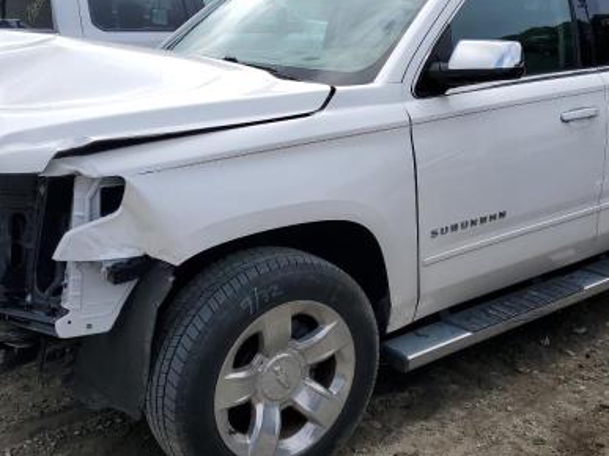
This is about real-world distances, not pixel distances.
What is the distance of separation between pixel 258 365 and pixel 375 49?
1.32 m

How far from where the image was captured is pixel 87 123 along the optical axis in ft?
8.31

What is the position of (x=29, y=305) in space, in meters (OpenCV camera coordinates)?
(-0.90, 0.25, 2.77)

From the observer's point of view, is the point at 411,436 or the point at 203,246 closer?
the point at 203,246

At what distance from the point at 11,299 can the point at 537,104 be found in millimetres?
2270

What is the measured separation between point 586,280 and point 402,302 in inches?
50.3

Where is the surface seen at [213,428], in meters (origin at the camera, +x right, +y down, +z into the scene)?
(-0.31, 0.67, 2.82)

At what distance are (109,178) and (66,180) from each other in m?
0.22

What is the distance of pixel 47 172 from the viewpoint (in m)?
2.50

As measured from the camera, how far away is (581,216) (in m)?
3.91

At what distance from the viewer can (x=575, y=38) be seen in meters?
3.86

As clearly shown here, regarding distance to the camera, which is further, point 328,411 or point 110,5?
point 110,5

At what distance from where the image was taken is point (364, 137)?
3.03 meters

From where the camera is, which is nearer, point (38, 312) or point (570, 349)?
point (38, 312)

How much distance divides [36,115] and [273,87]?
0.81m

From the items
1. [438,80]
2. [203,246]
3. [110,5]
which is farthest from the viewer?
[110,5]

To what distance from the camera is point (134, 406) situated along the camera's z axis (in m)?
2.80

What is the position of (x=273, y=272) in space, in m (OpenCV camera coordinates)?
(-0.11, 0.15, 2.85)

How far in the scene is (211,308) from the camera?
9.00 ft

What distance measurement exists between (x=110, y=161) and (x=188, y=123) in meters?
0.29

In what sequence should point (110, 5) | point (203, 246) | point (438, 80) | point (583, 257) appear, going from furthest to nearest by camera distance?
point (110, 5) > point (583, 257) > point (438, 80) > point (203, 246)

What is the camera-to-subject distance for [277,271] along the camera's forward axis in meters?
2.86

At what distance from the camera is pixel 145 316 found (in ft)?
8.88
